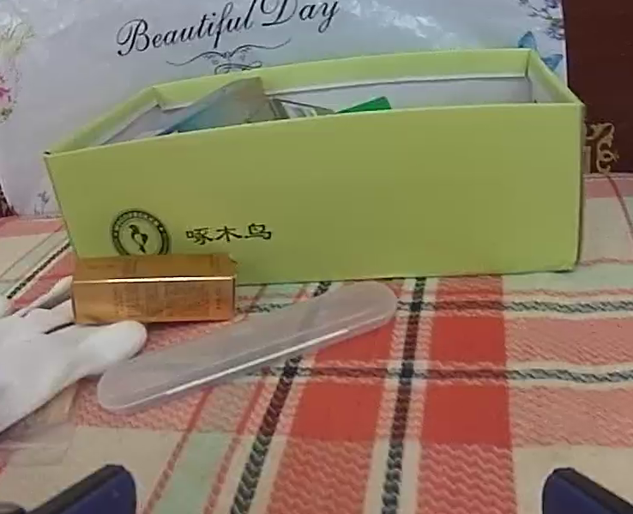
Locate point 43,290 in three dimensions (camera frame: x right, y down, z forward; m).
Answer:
(-0.171, 0.018, 0.374)

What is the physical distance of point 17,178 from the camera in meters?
0.535

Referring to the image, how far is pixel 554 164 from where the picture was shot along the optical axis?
283 millimetres

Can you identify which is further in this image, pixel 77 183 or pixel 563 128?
pixel 77 183

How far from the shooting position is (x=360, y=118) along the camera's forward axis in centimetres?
28.8

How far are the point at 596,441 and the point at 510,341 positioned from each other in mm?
69

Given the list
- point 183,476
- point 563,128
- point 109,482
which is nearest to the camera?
point 109,482

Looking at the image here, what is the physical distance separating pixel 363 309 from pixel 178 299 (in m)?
0.090

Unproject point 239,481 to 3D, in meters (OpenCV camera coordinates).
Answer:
(-0.028, 0.079, 0.214)

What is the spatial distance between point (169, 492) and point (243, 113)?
266 mm

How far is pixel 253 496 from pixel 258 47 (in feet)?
1.102

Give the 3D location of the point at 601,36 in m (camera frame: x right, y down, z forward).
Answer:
(0.196, -0.158, 0.396)

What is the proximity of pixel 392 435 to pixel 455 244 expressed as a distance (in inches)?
4.67

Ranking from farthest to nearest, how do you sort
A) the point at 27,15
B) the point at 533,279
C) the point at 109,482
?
the point at 27,15, the point at 533,279, the point at 109,482

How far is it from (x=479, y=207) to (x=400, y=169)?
4.2 cm

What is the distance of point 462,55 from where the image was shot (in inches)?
16.29

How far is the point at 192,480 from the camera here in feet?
0.715

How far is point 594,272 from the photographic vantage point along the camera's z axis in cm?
30.6

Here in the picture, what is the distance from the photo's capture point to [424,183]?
0.299 metres

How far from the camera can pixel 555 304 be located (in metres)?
0.288

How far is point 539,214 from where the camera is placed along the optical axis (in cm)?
29.6
